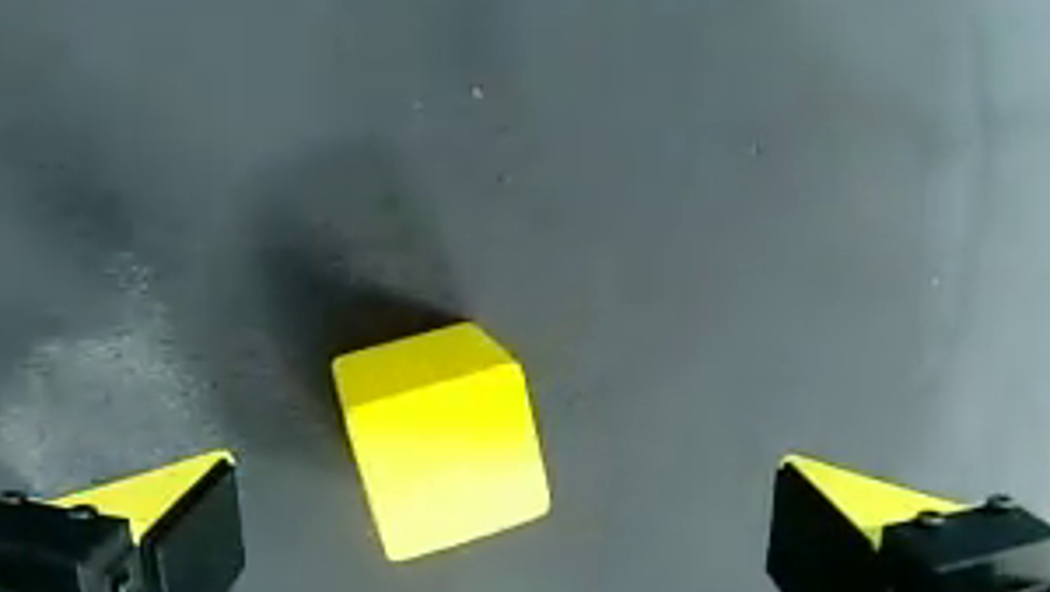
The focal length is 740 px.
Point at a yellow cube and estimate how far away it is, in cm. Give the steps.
Pixel: (442, 429)
Endpoints: (358, 461), (531, 416)
Apparent size = sqrt((531 - 358)^2 + (461 - 416)^2) = 179 px
Actual size: about 2.9 cm
Depth = focal length * actual size / apparent size = 740 * 2.9 / 179 = 12.0 cm
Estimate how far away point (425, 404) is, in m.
0.113
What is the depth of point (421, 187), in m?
0.143
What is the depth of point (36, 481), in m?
0.121
